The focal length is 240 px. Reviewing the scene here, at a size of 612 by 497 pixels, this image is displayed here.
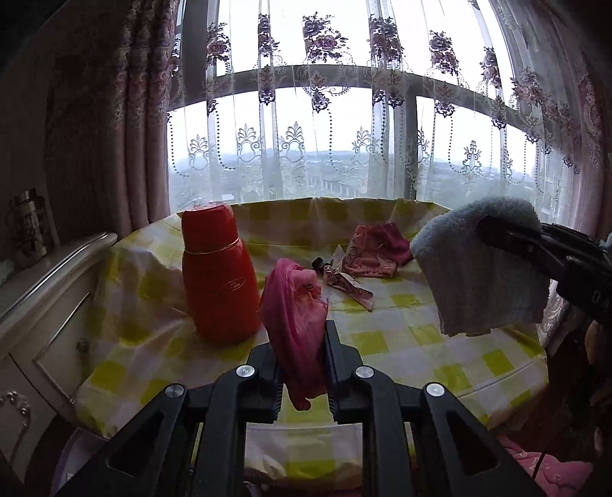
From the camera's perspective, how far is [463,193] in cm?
68.2

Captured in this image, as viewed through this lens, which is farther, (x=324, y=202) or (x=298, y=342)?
(x=324, y=202)

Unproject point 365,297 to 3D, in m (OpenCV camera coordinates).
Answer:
(0.134, 0.073, 0.487)

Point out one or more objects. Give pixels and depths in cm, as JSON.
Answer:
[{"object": "pink cloth", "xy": [295, 317], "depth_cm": 9.5}]

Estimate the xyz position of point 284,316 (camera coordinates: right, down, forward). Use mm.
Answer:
(-7, 21, 90)

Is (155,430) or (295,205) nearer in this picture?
(155,430)

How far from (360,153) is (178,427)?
738 millimetres

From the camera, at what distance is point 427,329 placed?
385 mm

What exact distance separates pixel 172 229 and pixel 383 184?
62.6 cm

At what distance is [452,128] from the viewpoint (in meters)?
0.570

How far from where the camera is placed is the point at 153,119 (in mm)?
397

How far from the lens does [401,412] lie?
0.209 feet

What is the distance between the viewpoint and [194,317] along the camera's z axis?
0.372 m

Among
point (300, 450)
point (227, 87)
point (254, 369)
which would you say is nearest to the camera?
point (254, 369)

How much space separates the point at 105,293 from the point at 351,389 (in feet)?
1.537

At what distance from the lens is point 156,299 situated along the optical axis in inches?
16.01

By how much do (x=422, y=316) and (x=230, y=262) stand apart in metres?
0.373

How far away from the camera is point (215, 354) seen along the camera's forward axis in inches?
14.16
